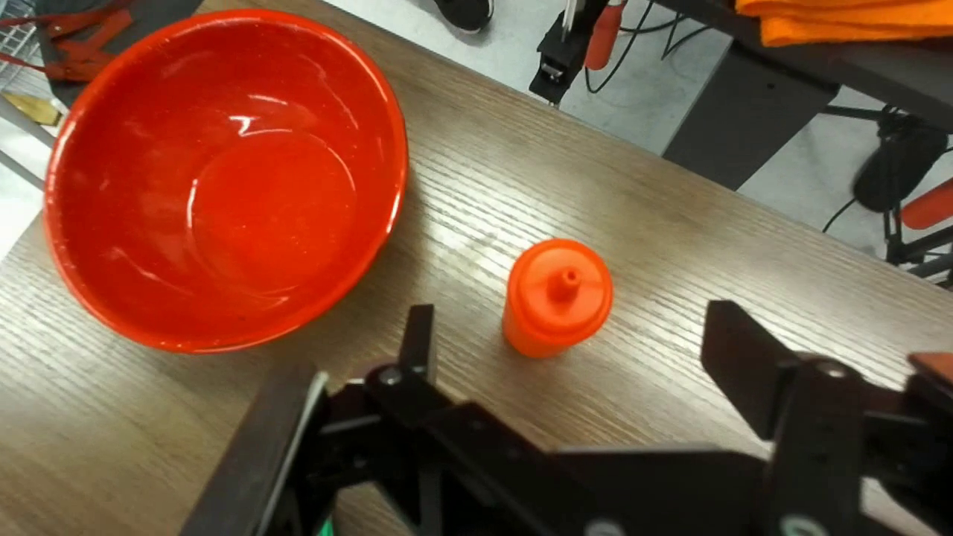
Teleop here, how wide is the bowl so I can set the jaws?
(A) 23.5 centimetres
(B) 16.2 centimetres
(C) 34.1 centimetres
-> (B) 16.2 centimetres
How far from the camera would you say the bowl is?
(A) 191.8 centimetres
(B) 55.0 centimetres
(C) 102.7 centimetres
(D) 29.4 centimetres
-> (D) 29.4 centimetres
